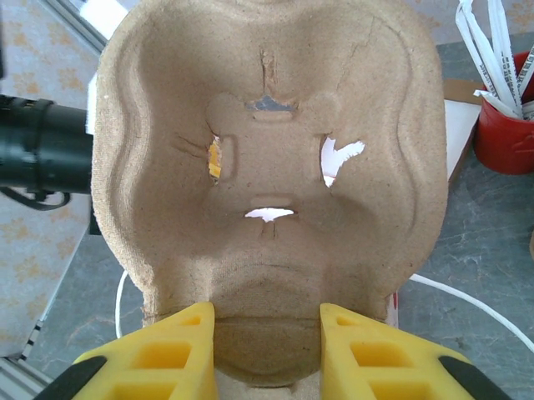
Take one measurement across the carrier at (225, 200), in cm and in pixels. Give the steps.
Real size: about 10.2 cm
Endpoints: (93, 200), (446, 200)
Size in the image = 446 - 93 = 353 px
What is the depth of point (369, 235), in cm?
10.1
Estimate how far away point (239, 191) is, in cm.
13.2
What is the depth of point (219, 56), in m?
0.118
